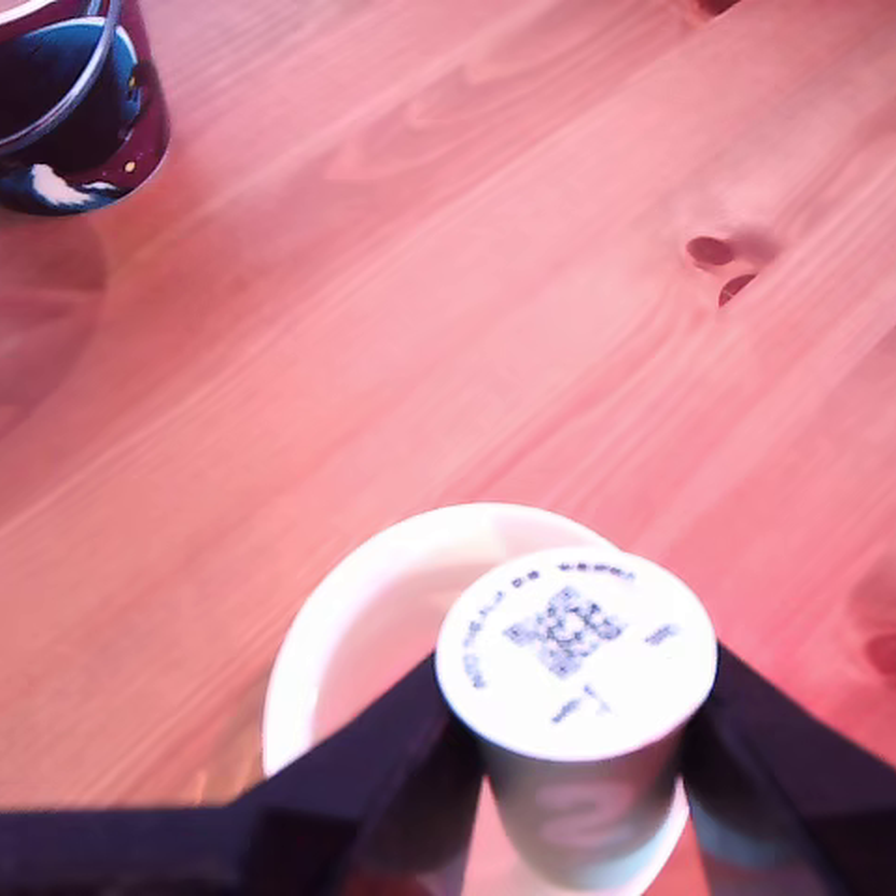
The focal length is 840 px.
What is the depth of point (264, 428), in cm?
25.8
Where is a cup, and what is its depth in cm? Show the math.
Location: (579, 652)
Opposite edges: (438, 667), (678, 748)
Size in pixels = sqrt((678 - 438)**2 + (748 - 667)**2) = 253 px
Real size ~ 2.8 cm
Distance from the camera = focal length * real size / size in pixels = 840 * 2.8 / 253 = 9.3 cm
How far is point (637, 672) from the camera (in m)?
0.10
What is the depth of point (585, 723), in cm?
9.0
